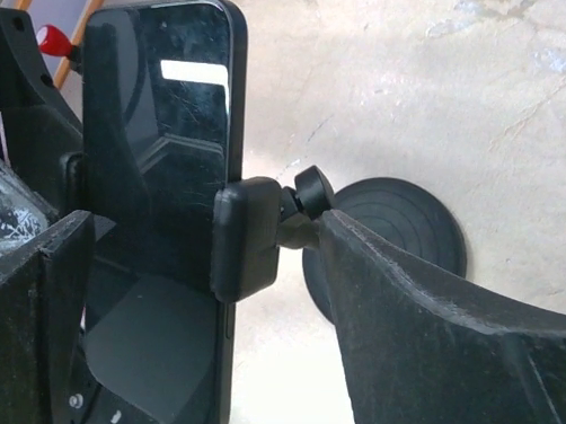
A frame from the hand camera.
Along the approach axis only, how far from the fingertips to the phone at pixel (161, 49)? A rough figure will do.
4cm.
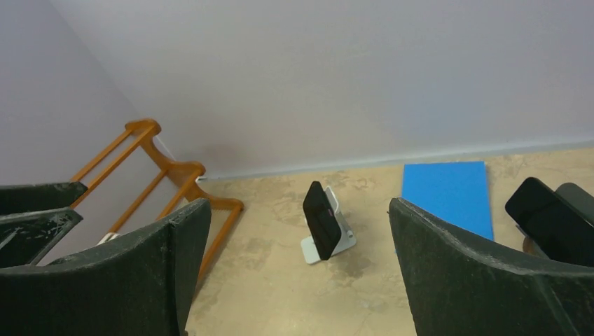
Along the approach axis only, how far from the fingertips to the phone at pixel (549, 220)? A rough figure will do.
13cm.
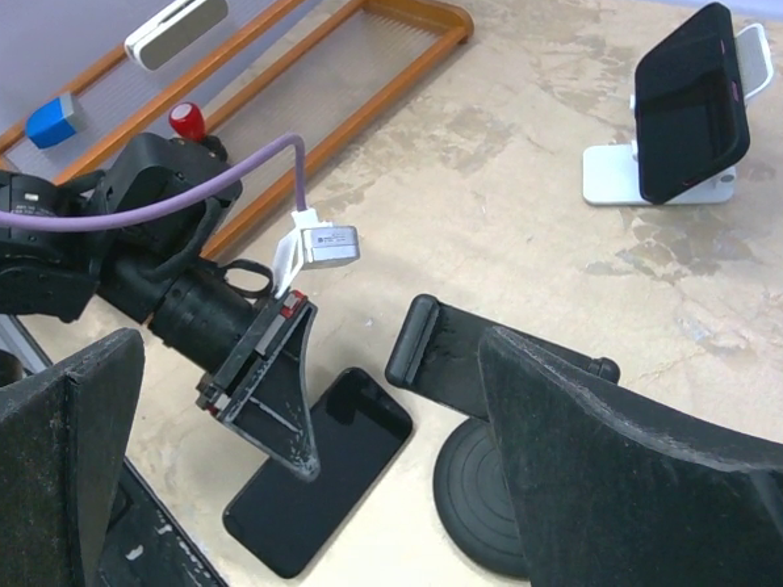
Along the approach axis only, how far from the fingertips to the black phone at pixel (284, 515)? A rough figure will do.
5cm.
